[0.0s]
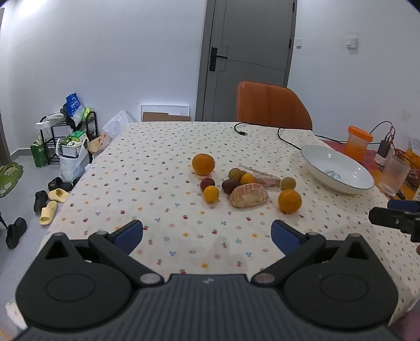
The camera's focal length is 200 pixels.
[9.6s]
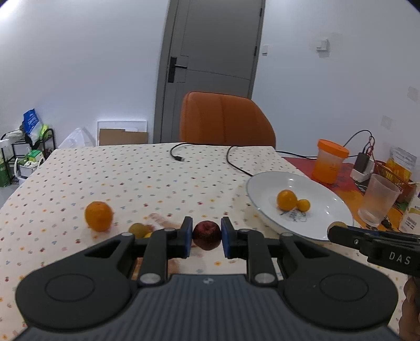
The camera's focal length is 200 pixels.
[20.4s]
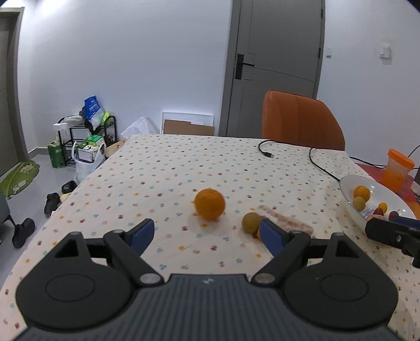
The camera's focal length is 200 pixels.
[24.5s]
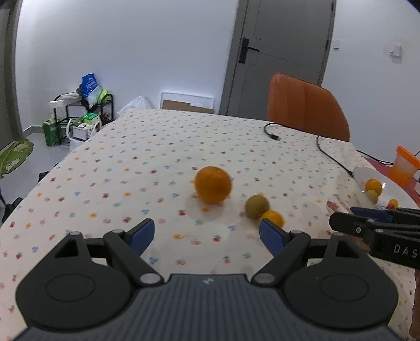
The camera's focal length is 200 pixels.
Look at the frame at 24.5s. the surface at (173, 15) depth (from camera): 119.5 cm
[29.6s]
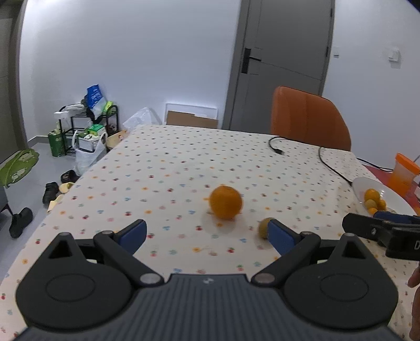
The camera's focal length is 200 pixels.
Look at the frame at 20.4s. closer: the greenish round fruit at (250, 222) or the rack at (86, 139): The greenish round fruit
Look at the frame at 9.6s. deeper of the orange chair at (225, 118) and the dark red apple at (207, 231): The orange chair
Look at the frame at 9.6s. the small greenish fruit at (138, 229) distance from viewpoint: 22.2 cm
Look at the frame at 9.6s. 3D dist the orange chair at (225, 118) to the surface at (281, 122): 78.3 cm
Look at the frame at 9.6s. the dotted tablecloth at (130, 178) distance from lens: 36.3 cm
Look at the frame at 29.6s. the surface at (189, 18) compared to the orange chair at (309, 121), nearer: The orange chair at (309, 121)
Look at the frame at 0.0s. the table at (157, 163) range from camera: 38.4 cm
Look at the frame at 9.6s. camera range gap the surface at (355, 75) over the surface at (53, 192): 41.1 cm
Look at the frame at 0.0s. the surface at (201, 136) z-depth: 53.3 cm
